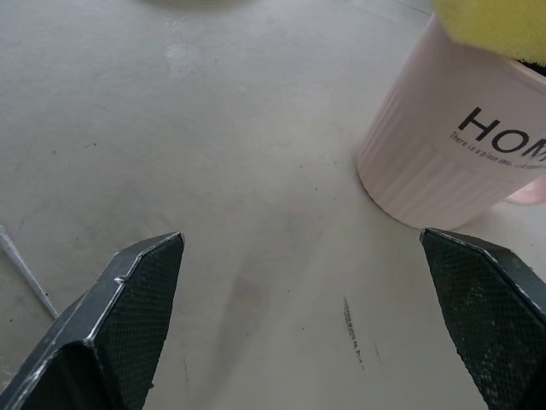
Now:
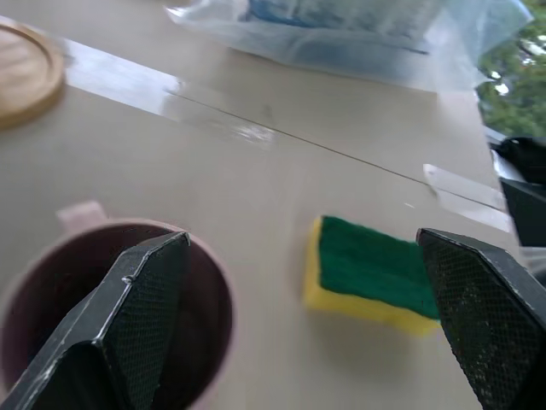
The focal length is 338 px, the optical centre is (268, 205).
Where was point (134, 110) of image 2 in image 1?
out of view
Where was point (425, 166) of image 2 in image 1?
out of view
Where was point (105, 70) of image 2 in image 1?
out of view
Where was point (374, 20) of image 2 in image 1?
out of view
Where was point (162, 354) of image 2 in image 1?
on the gripper
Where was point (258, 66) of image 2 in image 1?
out of view
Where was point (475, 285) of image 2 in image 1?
on the gripper
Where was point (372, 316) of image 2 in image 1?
out of view
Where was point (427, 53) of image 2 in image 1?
out of view
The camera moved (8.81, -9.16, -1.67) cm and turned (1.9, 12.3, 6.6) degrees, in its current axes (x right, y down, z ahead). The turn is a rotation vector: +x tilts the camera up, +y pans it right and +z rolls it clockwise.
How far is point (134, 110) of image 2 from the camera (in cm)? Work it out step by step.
Same point in image 1: out of view, so can't triangulate
Depth ≈ 29.6 cm
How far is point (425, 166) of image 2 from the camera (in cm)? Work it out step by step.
Same point in image 1: out of view, so can't triangulate
Depth ≈ 35.4 cm
